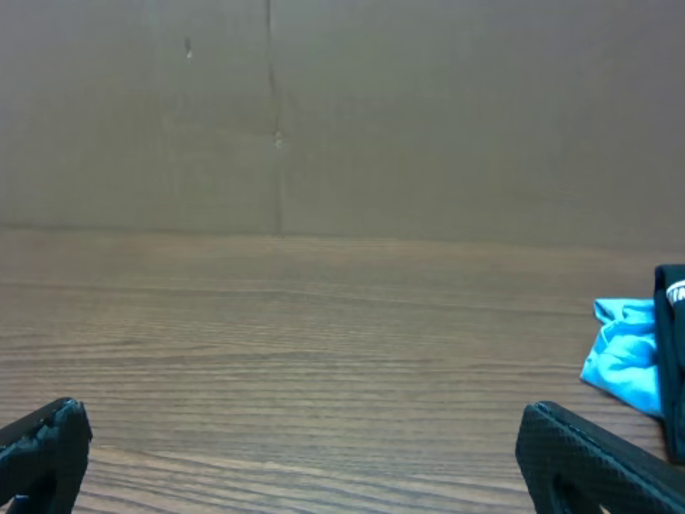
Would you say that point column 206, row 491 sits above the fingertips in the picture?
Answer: no
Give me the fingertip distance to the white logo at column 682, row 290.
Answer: roughly 38.9cm
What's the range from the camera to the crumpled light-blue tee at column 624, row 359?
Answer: roughly 35.9cm
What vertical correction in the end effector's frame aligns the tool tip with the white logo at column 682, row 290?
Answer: down: 9.9cm
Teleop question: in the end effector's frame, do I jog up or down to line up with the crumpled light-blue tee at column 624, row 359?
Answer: down
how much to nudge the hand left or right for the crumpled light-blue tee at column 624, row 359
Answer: right: 25.0cm
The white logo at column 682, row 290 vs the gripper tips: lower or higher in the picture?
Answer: higher
